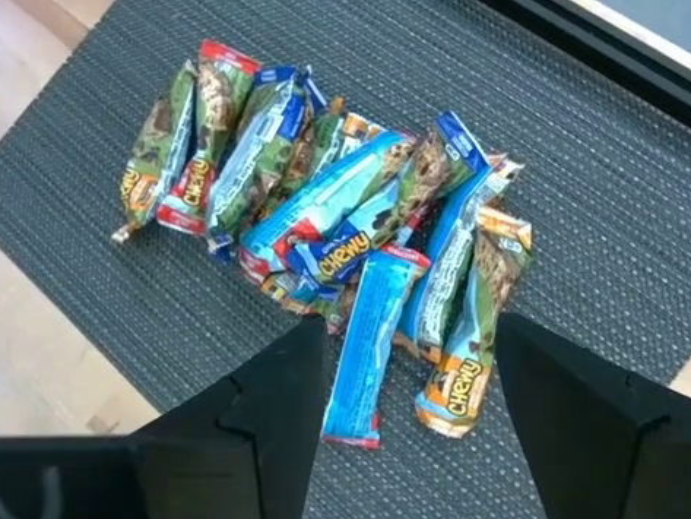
- the depth at the long blue bar at (351, 203) in millimetres?
- Roughly 280 mm.
- Say the depth of the orange bar at (460, 385). [millimetres]
- I'd estimate 272 mm.
- depth of point (488, 288)
[millimetres]
- Estimated at 270 mm.
